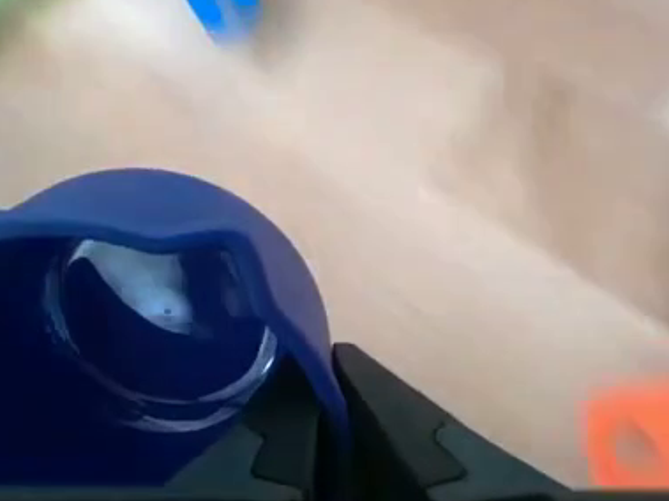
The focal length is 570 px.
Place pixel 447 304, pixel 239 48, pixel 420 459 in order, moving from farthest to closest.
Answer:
pixel 239 48, pixel 447 304, pixel 420 459

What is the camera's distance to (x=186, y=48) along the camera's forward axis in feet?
0.912

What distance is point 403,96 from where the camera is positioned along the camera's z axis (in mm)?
221

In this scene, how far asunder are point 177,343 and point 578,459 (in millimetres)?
119

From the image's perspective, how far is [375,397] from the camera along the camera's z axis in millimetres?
78

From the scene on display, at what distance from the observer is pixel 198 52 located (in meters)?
0.274

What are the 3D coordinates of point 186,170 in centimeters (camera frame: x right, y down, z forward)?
(-6.8, -3.7, 26.0)

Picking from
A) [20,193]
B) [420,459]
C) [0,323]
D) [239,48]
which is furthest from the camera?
[20,193]

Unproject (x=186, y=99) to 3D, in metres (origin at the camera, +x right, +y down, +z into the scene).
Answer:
(-0.071, -0.072, 0.270)

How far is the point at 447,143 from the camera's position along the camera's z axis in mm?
209

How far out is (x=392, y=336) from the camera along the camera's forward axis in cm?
20.2

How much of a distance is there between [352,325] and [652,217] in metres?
0.098

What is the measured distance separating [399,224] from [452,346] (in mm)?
47

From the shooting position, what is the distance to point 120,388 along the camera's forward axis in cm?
12.9

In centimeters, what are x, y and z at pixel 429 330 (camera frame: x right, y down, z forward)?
(3.1, 2.7, 19.7)

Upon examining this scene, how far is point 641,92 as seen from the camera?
0.186 m

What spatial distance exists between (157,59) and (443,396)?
0.214 meters

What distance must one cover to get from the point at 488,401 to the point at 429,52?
127mm

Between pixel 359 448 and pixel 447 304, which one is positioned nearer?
pixel 359 448

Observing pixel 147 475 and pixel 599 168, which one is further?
pixel 599 168

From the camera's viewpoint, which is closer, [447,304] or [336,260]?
[447,304]

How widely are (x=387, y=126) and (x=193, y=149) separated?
0.094 metres

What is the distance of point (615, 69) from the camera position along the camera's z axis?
0.625 feet
